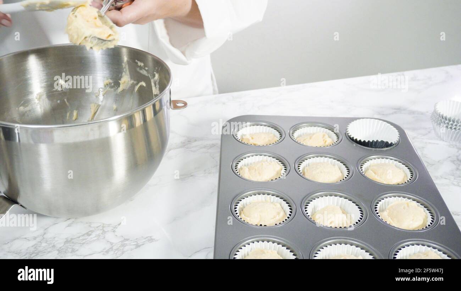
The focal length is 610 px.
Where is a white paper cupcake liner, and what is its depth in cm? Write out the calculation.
Position in the image: (264, 246)
Opposite edges: (237, 250), (293, 253)
Size in pixels = sqrt((293 - 237)^2 + (253 - 250)^2) = 56 px
Physical size: about 5.9 cm
Depth = focal length * physical size / size in pixels = 610 * 5.9 / 56 = 64.3 cm
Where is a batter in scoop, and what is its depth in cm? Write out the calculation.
Position in the image: (90, 28)
Opposite edges: (68, 16), (116, 43)
Size in pixels = sqrt((116 - 68)^2 + (43 - 16)^2) = 55 px
Physical size: about 6.1 cm
Depth = focal length * physical size / size in pixels = 610 * 6.1 / 55 = 67.7 cm
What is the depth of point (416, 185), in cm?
72.7
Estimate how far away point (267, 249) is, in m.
0.651
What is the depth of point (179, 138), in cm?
85.6
